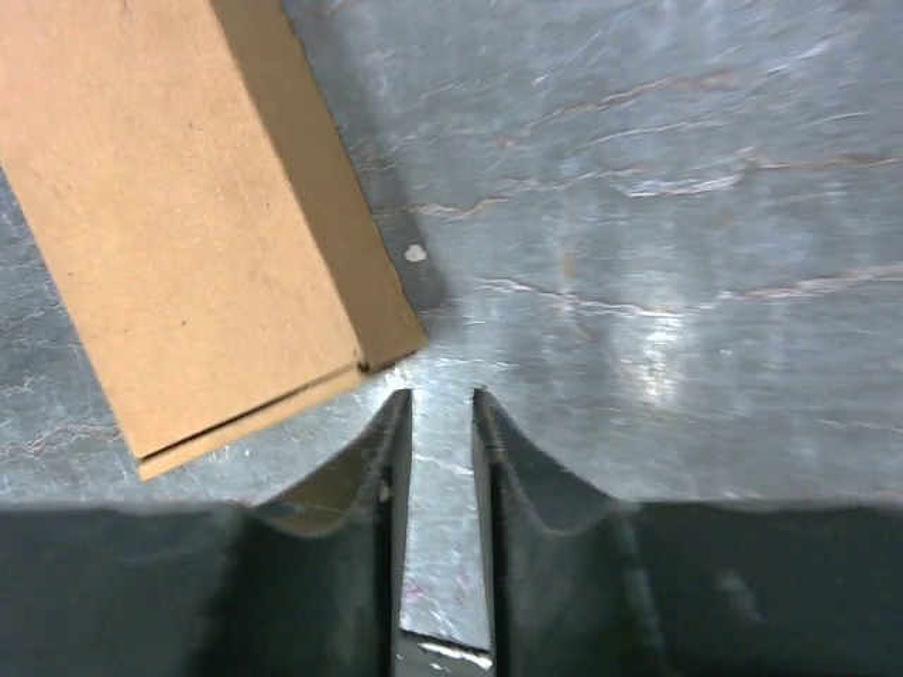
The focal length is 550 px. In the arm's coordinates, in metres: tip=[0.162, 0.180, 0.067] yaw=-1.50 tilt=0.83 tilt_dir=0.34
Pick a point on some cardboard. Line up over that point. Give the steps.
Cardboard: pixel (179, 172)
Going straight down, the gripper lands at: (482, 377)
Gap right in the image: about -0.078 m
Gap up in the image: about 0.067 m
Image right, in the arm's axes = (cos(yaw), sin(yaw)) = (cos(-1.50), sin(-1.50)) = (0.071, -0.997)
Image up, in the arm's axes = (-sin(yaw), cos(yaw)) = (0.997, 0.071)
Move = gap right * image right + gap up * image up = -0.078 * (0.071, -0.997) + 0.067 * (0.997, 0.071) = (0.061, 0.083) m
Goal = tip + move = (0.162, 0.180) + (0.061, 0.083) = (0.223, 0.263) m
Length of the move = sqrt(0.061^2 + 0.083^2) = 0.103 m
Lined up to begin with (within 0.02 m)? 0.103 >= 0.02, so no
